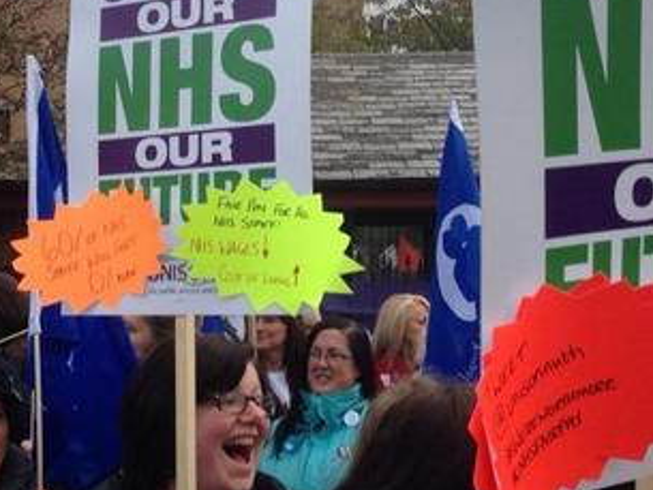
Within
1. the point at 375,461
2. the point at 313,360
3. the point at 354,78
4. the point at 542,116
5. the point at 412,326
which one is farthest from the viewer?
the point at 354,78

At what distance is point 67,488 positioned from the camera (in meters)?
4.74

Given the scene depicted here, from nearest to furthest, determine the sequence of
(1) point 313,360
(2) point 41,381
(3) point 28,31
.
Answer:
1. (2) point 41,381
2. (1) point 313,360
3. (3) point 28,31

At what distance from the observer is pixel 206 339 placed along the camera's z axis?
12.5 feet

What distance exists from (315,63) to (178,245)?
16586 mm

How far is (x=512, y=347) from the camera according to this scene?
219 cm

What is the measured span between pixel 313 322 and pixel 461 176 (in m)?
1.06

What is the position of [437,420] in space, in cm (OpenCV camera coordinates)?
(19, 30, 267)

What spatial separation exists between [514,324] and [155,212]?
1.89 metres

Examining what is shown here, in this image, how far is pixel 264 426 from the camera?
146 inches

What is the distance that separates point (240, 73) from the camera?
386 cm

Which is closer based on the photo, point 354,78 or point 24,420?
point 24,420

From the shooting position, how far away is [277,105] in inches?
150

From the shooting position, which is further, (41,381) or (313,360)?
(313,360)

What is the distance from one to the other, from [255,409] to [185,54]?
95 centimetres

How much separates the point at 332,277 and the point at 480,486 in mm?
1698

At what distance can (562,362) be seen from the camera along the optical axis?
7.28 ft

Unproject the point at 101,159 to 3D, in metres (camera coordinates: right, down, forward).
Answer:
(-0.61, -0.23, 4.04)

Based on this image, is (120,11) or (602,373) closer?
(602,373)

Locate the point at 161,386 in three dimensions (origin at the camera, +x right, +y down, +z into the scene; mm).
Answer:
(-401, 343, 3680)

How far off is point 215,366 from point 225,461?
0.81 feet

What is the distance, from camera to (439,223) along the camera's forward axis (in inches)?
245

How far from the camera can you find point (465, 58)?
21.4 metres
